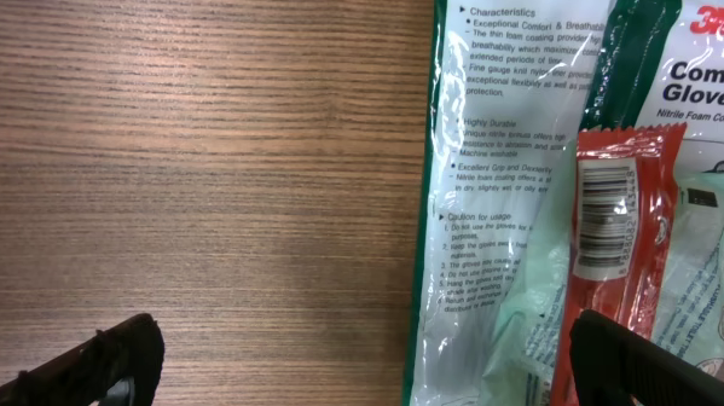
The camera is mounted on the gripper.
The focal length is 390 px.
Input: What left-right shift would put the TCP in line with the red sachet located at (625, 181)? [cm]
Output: 6.5 cm to the right, more or less.
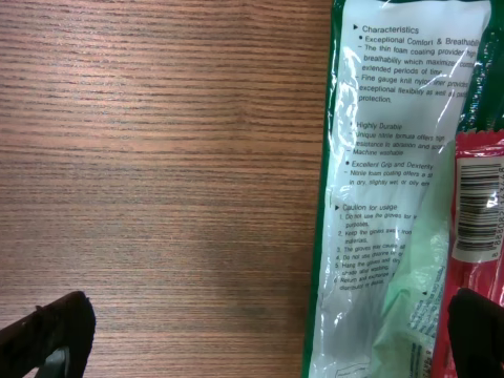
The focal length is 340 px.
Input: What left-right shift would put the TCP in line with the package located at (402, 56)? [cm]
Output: 4.8 cm to the right, more or less.
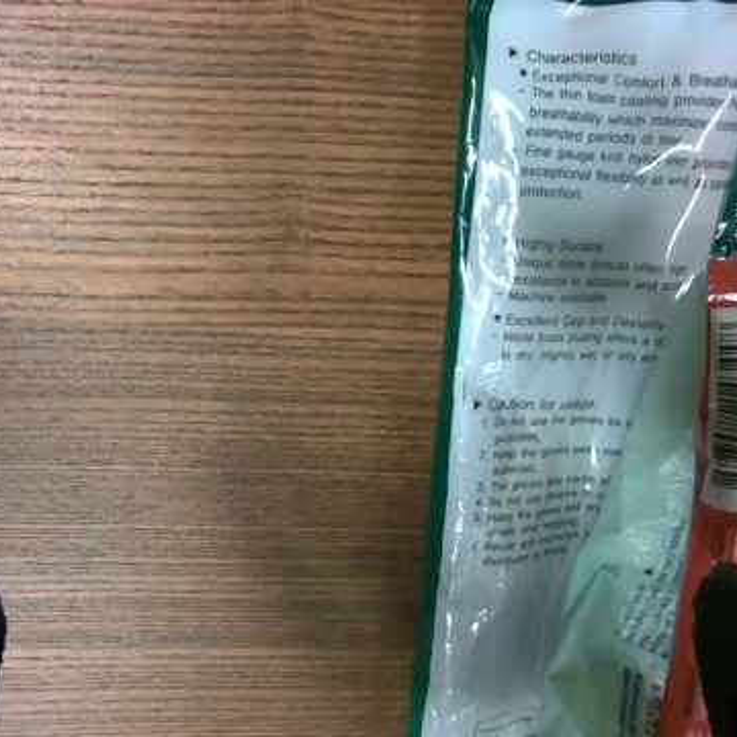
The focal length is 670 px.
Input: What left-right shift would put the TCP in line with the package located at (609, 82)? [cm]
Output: 4.9 cm to the right, more or less.
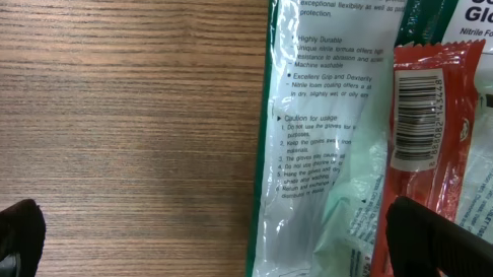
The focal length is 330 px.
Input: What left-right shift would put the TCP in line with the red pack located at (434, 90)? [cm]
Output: 6.7 cm to the right, more or less.
